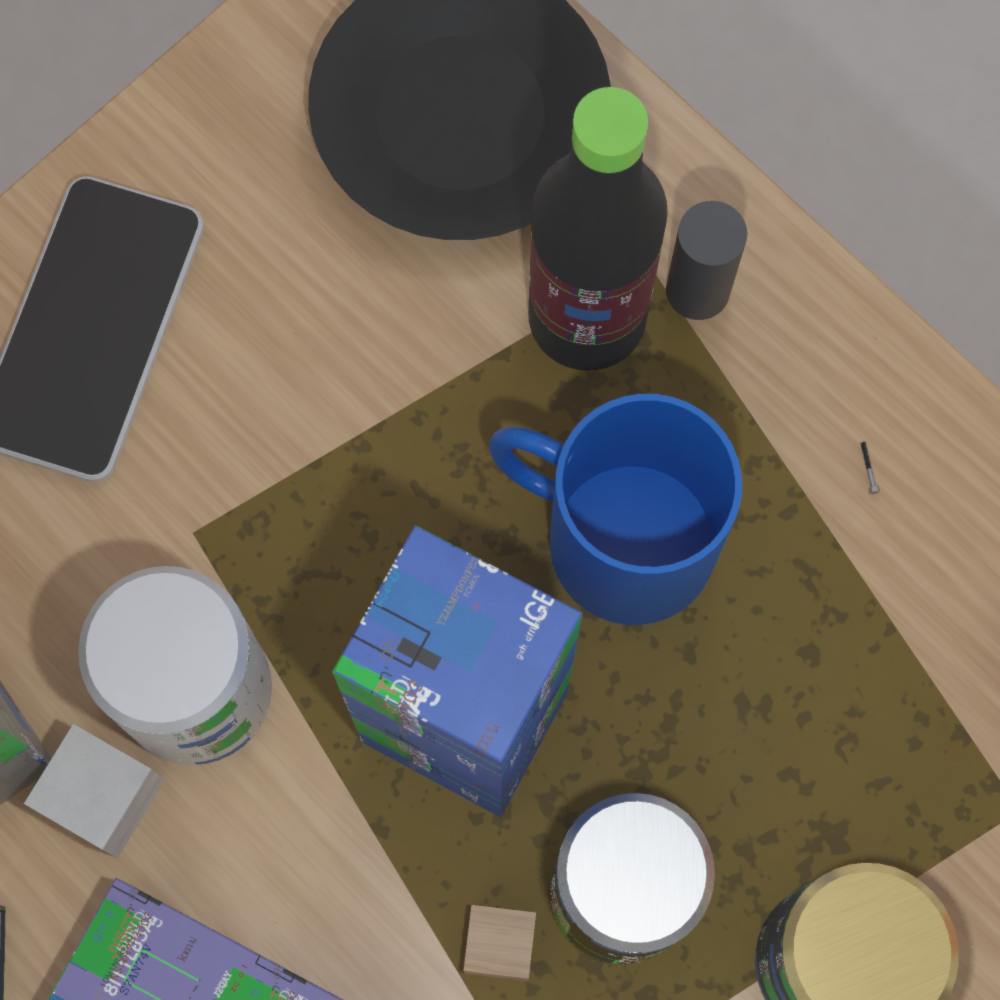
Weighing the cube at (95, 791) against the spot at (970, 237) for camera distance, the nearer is the cube at (95, 791).
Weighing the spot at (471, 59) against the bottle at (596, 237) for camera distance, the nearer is the bottle at (596, 237).
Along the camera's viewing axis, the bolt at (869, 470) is one hundred seven centimetres out.
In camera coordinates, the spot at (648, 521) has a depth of one hundred six centimetres.
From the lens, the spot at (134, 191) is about one hundred ten centimetres away.
